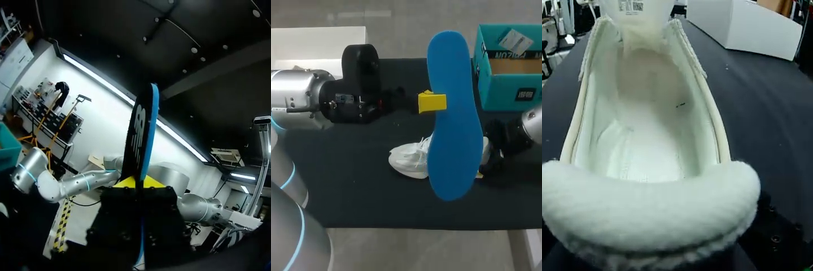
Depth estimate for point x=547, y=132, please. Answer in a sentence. Point x=547, y=132 has a depth from the camera of 15.1 centimetres.
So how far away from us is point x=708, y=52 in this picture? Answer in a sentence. Point x=708, y=52 is at a depth of 33.5 centimetres.
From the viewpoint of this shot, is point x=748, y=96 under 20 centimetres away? No.
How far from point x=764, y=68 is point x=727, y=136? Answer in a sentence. The vector from point x=727, y=136 to point x=764, y=68 has a length of 26.6 centimetres.
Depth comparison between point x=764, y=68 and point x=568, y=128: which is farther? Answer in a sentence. Of point x=764, y=68 and point x=568, y=128, the one farther from the camera is point x=764, y=68.
